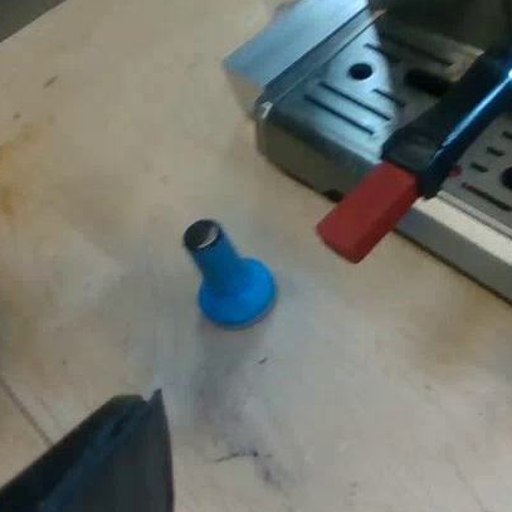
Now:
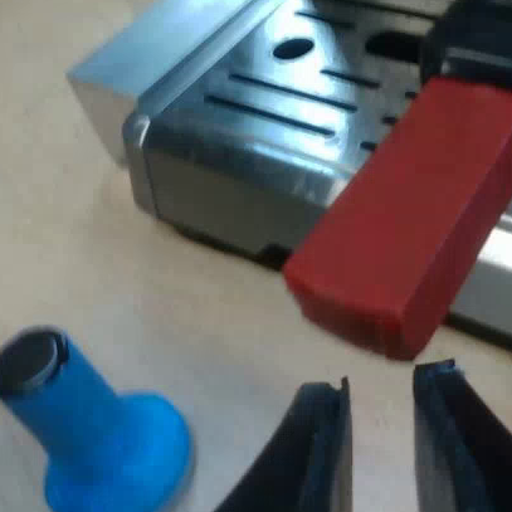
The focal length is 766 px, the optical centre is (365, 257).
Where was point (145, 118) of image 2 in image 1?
[268, 104]
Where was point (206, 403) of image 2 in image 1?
[284, 271]
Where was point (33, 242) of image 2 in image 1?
[192, 160]
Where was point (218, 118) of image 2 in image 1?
[309, 111]
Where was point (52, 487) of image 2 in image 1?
[202, 300]
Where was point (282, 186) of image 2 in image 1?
[340, 160]
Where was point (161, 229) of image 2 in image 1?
[269, 165]
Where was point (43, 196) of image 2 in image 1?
[199, 130]
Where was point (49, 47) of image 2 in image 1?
[206, 17]
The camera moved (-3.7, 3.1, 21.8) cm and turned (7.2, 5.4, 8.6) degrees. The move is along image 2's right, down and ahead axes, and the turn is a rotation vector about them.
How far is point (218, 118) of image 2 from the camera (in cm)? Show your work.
Same point in image 1: (309, 111)
Lens distortion: small
With the camera's turn undone = (309, 111) rotated by (-7.2, -5.4, -8.6) degrees = (223, 223)
Shift in y = 223 - 118 = 105 px
Pixels from centre = 223 - 257 = -34 px
Depth = (focal length * move down - pixels from centre * move ahead) / shift = (766 * 3.1 - (-34) * 21.8) / 105 = (2374.6 - (-741.2)) / 105 = 3115.8 / 105 = 29.7 cm
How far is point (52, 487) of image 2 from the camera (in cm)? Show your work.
Same point in image 1: (202, 300)
Lens distortion: small
With the camera's turn undone = (202, 300) rotated by (-7.2, -5.4, -8.6) degrees = (137, 430)
Shift in x = 137 - 52 = 85 px
Pixels from centre = 137 - 365 = -228 px
Depth = (focal length * move right - pixels from centre * move ahead) / shift = (766 * (-3.7) - (-228) * 21.8) / 85 = (-2834.2 - (-4970.4)) / 85 = 2136.2 / 85 = 25.1 cm
